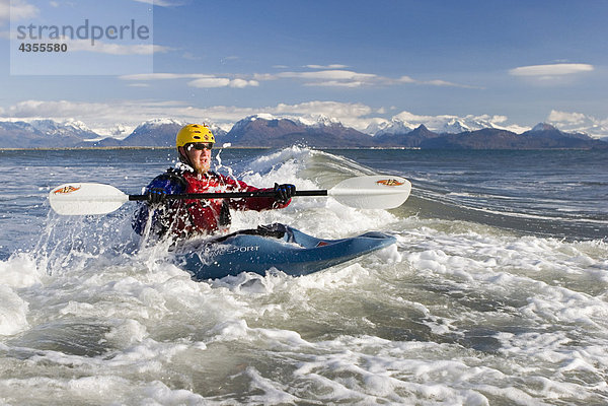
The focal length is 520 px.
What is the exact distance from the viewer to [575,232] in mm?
8938

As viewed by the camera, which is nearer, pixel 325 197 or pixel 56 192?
pixel 56 192

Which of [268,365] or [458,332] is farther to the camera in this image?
[458,332]

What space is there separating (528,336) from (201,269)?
3001 mm

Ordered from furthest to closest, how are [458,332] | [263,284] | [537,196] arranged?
[537,196] → [263,284] → [458,332]

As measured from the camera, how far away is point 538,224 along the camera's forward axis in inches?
385

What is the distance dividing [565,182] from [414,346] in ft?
68.2

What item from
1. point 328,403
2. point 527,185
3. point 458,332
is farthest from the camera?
point 527,185

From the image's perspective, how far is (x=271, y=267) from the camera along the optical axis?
16.6ft

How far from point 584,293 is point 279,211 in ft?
20.1

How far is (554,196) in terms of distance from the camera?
616 inches

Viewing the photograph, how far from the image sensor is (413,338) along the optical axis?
3.86 metres

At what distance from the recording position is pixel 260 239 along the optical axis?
5293 mm

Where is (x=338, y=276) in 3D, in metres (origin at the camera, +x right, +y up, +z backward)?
(0.36, -0.77, -5.43)

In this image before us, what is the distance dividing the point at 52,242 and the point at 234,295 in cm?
458

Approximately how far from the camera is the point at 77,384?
293 cm

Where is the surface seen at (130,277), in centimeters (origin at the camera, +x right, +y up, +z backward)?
(-168, -72, -505)

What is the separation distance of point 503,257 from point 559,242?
1.67m

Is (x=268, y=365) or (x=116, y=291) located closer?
(x=268, y=365)

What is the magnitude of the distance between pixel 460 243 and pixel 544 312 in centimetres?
304

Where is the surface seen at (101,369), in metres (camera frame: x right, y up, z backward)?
(-1.22, -1.00, -3.14)

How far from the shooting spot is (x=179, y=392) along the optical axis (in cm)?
289

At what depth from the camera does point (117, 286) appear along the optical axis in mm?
4805
